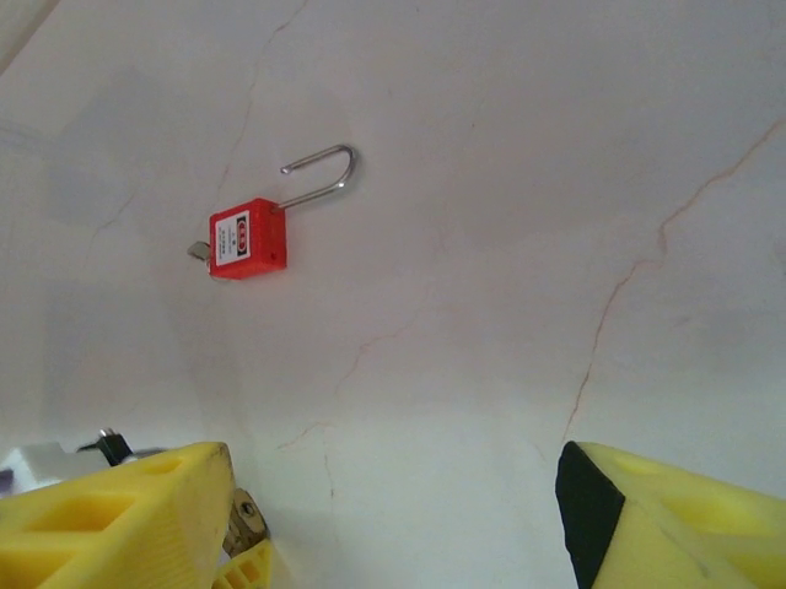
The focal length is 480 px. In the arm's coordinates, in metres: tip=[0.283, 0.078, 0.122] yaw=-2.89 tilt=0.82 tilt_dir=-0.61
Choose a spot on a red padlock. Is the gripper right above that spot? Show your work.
Red padlock: pixel (247, 246)
Spot straight below the gripper: (560, 412)
Gap right in the image ≈ -0.162 m
Gap up in the image ≈ 0.081 m
Image right, in the arm's axes = (cos(yaw), sin(yaw)) = (cos(-2.89), sin(-2.89)) = (-0.969, -0.249)
Image up, in the arm's axes = (-sin(yaw), cos(yaw)) = (0.249, -0.969)
Move = gap right × image right + gap up × image up = -0.162 × (-0.969, -0.249) + 0.081 × (0.249, -0.969) = (0.177, -0.038) m
New position = tip + move = (0.283, 0.078) + (0.177, -0.038) = (0.460, 0.040) m
Length of the move = √(0.177² + (-0.038)²) = 0.181 m
Lined up (within 0.02 m)? 0.181 ≥ 0.02, so no
